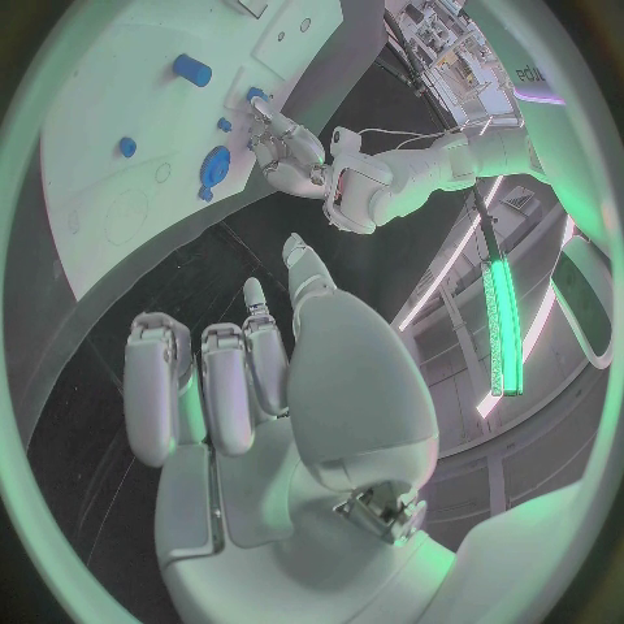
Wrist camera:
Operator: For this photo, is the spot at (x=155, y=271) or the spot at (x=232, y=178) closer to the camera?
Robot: The spot at (x=232, y=178).
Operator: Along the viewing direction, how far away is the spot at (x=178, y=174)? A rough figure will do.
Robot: 17 cm.
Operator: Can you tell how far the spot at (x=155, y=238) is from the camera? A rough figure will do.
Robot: 21 cm.
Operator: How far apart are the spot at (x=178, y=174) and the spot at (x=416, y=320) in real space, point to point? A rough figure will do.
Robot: 341 cm.
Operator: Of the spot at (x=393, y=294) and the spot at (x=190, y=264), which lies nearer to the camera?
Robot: The spot at (x=190, y=264).
